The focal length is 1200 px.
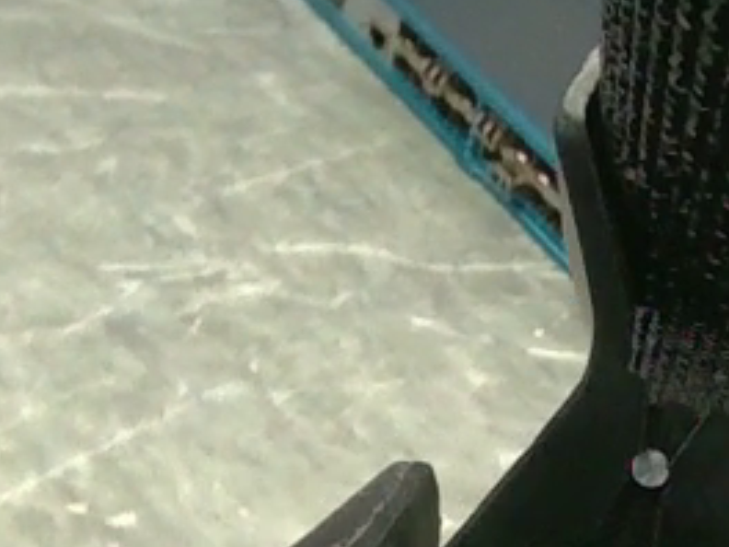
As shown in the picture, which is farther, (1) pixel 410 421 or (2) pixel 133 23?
(2) pixel 133 23

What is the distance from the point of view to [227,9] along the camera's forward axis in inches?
22.42

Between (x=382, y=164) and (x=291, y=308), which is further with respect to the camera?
(x=382, y=164)

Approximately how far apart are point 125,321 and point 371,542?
12.49 inches

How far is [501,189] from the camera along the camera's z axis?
1.615 ft

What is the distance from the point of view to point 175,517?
368mm

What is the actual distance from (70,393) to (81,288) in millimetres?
46

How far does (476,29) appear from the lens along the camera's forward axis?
511 millimetres

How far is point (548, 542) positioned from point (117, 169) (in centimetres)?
38.5

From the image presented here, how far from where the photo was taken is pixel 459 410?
41.3 cm

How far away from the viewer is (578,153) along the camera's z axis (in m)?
0.10

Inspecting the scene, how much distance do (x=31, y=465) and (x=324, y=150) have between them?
185 millimetres

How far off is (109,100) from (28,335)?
13.0 centimetres

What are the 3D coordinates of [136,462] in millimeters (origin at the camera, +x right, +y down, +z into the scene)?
(-66, 57, 381)

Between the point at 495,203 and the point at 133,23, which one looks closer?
the point at 495,203

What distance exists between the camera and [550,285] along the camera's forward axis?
46.6cm

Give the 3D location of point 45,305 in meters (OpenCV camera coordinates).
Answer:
(-0.101, 0.011, 0.423)

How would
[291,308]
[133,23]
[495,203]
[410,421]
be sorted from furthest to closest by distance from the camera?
[133,23] > [495,203] > [291,308] > [410,421]

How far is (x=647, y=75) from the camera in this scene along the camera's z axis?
83 millimetres

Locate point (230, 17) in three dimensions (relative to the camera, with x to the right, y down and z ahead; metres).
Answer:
(-0.056, -0.113, 0.564)

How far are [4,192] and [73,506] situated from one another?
0.14m

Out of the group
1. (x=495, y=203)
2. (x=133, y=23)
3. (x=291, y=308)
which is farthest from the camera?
(x=133, y=23)

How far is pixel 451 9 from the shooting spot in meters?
0.52
